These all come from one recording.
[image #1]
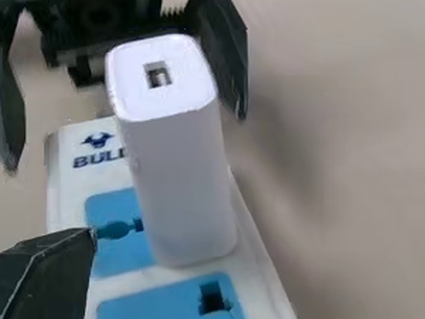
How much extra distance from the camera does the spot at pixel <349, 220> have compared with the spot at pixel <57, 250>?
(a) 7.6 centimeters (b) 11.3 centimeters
b
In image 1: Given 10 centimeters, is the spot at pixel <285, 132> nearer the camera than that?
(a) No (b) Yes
a
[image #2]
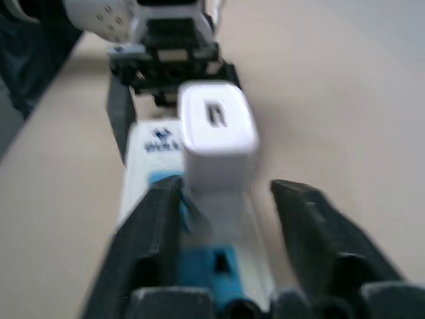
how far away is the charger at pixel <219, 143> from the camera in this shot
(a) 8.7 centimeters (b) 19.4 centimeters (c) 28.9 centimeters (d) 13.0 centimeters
a
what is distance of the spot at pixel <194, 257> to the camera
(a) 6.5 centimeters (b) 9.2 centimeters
b
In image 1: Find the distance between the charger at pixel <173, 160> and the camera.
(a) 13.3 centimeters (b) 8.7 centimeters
a
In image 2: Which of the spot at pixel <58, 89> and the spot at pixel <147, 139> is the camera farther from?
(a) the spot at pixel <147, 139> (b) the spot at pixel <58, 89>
b
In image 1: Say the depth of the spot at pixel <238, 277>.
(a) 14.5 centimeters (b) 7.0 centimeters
a
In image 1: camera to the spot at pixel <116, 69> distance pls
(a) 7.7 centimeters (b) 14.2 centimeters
b
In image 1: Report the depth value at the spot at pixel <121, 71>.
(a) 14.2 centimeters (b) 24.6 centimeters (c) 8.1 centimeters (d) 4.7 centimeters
a
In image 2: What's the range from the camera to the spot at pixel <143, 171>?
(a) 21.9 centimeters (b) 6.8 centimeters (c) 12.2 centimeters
c
